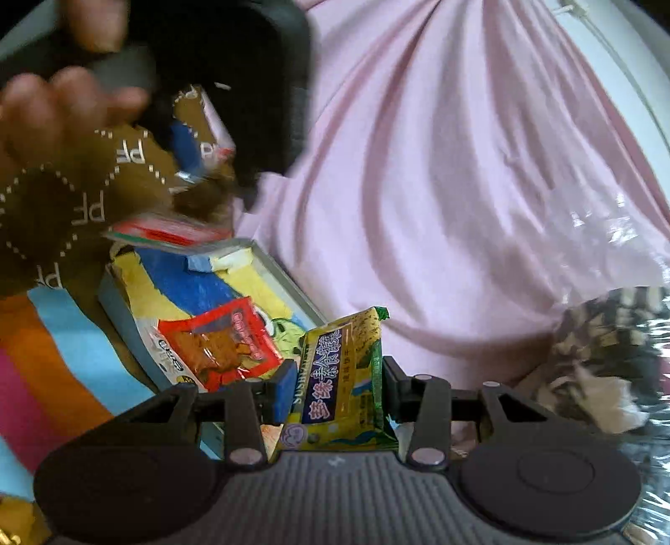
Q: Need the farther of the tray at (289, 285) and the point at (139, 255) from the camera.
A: The tray at (289, 285).
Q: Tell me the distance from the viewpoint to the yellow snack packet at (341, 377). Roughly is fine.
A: Around 12 cm.
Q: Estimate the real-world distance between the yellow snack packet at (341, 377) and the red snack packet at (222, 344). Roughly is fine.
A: Around 16 cm.
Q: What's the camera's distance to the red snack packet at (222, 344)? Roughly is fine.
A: Around 25 cm.
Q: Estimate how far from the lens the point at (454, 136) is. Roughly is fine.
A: Around 43 cm.
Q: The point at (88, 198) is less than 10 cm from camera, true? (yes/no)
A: No.
